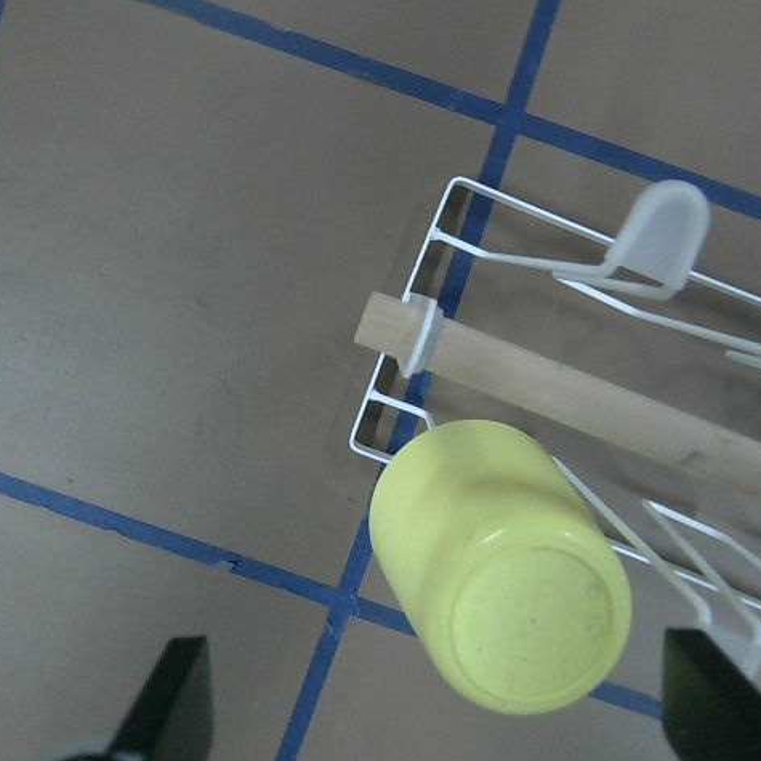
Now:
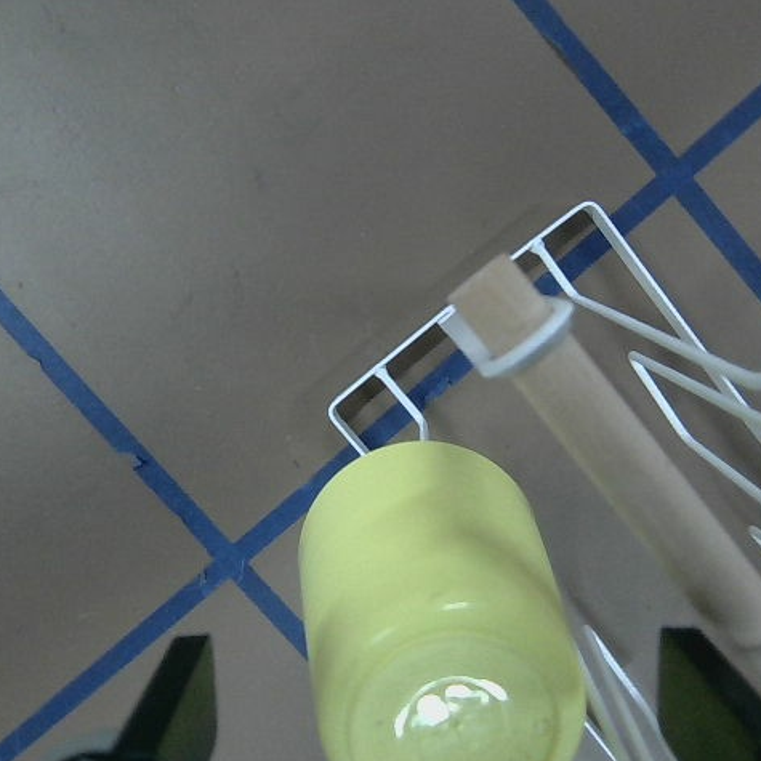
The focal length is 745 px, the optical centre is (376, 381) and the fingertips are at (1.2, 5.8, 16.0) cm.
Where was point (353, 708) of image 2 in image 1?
[454, 645]
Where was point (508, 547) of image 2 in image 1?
[512, 478]
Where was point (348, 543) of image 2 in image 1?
[401, 536]
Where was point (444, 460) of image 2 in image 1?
[444, 439]
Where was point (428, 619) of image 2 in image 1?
[474, 557]
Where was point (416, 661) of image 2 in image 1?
[480, 591]
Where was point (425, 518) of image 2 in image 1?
[444, 488]
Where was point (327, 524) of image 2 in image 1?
[383, 531]
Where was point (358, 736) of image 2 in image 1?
[468, 664]
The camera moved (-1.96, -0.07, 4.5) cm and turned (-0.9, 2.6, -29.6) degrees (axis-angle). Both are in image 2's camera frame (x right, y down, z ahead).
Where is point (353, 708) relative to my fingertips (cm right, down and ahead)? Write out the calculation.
Same point in image 1: (454, 645)
Lens distortion: small
Corrected for the turn = (454, 645) rotated by (0.9, -2.6, 29.6) degrees = (284, 628)
Parallax in y = 628 - 708 = -80 px
Pixels from centre = 628 - 381 = 247 px
Depth = (focal length · move down - pixels from centre · move ahead) / parallax = (745 · (-0.07) - 247 · 4.5) / (-80) = (-52.15 - 1111.5) / (-80) = -1163.65 / (-80) = 14.5 cm
Right of the camera = (x - centre x) · depth / focal length = (353 - 376) · 14.5 / 745 = -0.4 cm
Down from the camera = (y - centre y) · depth / focal length = (708 - 381) · 14.5 / 745 = 6.4 cm
From the fingertips = (right, down, depth) - fingertips = (-0.4, 6.4, 14.5) - (1.2, 5.8, 16.0) = (-1.6, 0.6, -1.5) cm
Between the fingers? yes
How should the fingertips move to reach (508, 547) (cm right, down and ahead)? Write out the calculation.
Same point in image 1: (512, 478)
Lens distortion: small
Corrected for the turn = (512, 478) rotated by (0.9, -2.6, 29.6) degrees = (417, 512)
Parallax in x = 417 - 508 = -91 px
Pixels from centre = 417 - 376 = 41 px
Depth = (focal length · move right - pixels from centre · move ahead) / parallax = (745 · (-1.96) - 41 · 4.5) / (-91) = (-1460.2 - 184.5) / (-91) = -1644.7 / (-91) = 18.1 cm
Right of the camera = (x - centre x) · depth / focal length = (508 - 376) · 18.1 / 745 = 3.2 cm
Down from the camera = (y - centre y) · depth / focal length = (547 - 381) · 18.1 / 745 = 4.0 cm
From the fingertips = (right, down, depth) - fingertips = (3.2, 4.0, 18.1) - (1.2, 5.8, 16.0) = (2.0, -1.8, 2.1) cm
Between the fingers? no
